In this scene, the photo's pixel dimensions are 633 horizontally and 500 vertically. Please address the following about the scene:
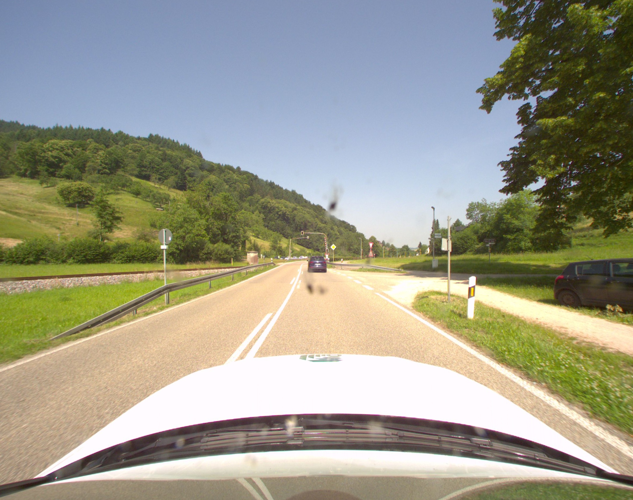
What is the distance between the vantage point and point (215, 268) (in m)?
34.2

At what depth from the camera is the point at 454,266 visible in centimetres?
2368

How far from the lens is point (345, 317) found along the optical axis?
251 inches

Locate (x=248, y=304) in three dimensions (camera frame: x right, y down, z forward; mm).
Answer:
(-2287, 1803, 8659)

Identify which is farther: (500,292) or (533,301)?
(500,292)

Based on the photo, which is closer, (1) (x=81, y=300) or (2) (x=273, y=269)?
(1) (x=81, y=300)

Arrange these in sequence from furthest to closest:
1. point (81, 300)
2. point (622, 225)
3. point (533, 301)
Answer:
point (81, 300), point (622, 225), point (533, 301)

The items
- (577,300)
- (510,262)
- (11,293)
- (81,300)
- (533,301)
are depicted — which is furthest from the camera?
(510,262)

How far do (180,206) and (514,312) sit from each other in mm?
55007

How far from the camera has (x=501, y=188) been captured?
1525 centimetres

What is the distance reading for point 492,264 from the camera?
22.0 metres

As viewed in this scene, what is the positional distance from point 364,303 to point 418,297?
230cm

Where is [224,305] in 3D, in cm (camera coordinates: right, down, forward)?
(-305, 181, 849)

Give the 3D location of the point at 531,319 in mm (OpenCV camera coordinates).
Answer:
(5037, 1601, 6028)

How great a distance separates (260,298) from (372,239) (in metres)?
20.0

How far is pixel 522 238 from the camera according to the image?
60.2 m

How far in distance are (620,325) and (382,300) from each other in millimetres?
5564

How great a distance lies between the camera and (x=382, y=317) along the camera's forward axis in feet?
21.6

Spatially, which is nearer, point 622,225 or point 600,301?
point 600,301

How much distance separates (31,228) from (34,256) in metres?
58.9

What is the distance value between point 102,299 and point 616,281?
1958 cm

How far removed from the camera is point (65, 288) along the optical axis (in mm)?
17308

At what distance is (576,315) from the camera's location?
667 centimetres
